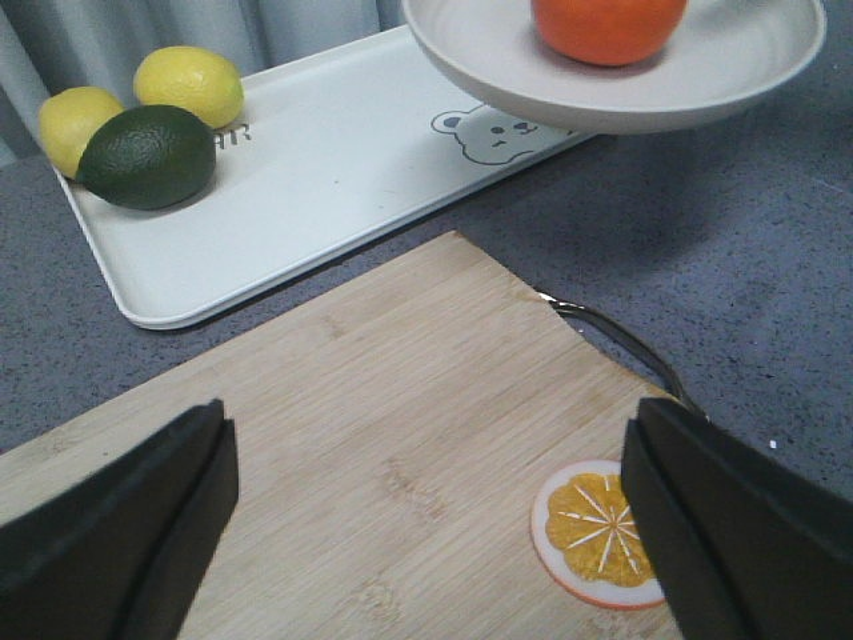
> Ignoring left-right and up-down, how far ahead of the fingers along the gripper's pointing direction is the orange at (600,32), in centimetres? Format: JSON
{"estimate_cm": 23.2}
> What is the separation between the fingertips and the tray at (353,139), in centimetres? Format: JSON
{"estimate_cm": 41.2}
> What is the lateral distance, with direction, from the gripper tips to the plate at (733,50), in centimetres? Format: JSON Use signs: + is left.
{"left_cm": -15.6}
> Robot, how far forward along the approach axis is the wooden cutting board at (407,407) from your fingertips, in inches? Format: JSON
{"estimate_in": 6.3}
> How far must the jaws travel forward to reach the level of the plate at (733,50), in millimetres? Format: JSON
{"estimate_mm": 251}
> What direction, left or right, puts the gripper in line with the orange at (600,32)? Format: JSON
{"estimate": "right"}
